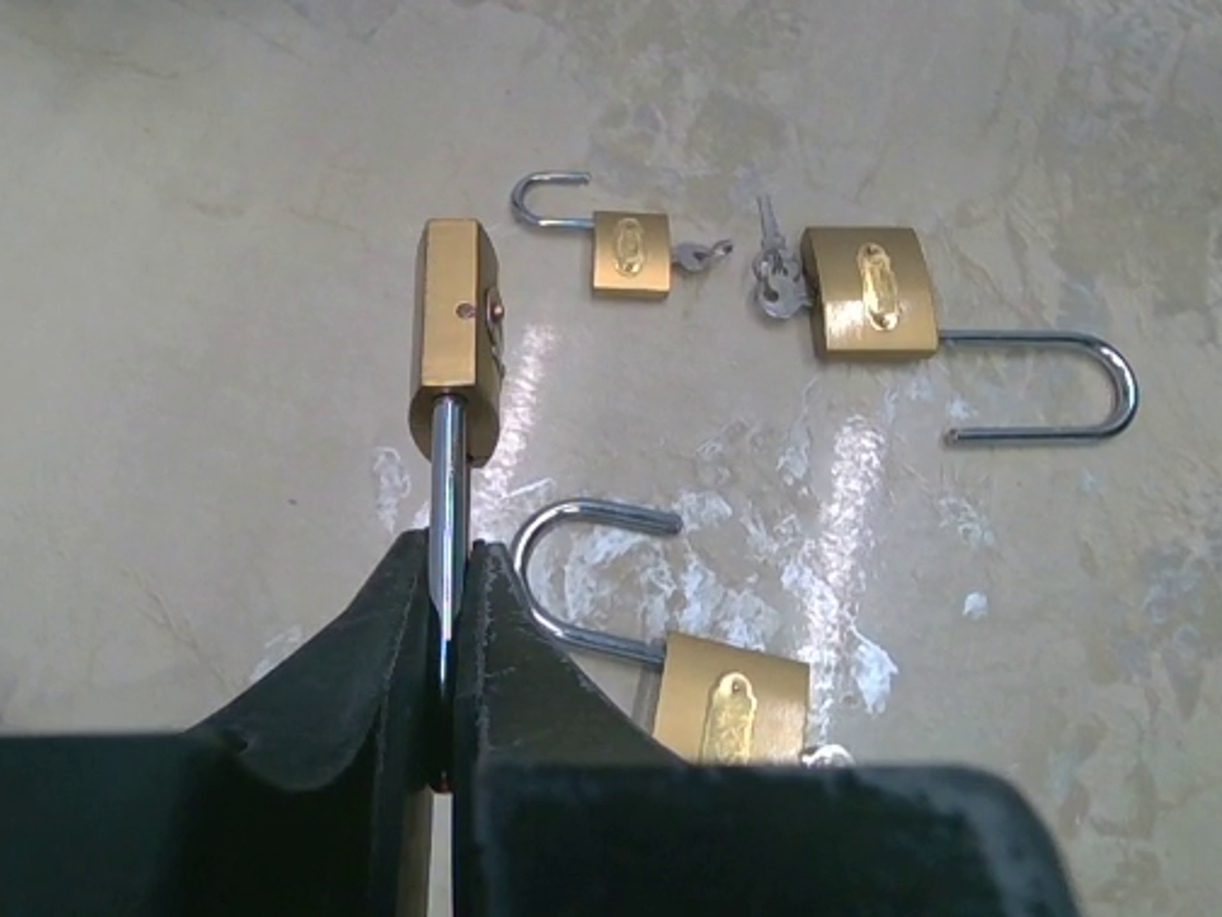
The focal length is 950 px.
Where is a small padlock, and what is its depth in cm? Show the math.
Pixel: (871, 311)
Opposite edges: (816, 301), (928, 284)
Span in pixels = √((928 − 816)² + (301 − 284)²) = 113 px
True span ≈ 4.7 cm
Depth = focal length × true span / span in pixels = 950 × 4.7 / 113 = 39.5 cm
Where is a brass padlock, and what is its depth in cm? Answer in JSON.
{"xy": [634, 253], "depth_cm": 38.3}
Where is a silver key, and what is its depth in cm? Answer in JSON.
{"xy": [779, 275], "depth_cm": 38.6}
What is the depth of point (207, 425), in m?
0.365
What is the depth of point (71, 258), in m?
0.391
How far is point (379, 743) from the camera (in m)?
0.076
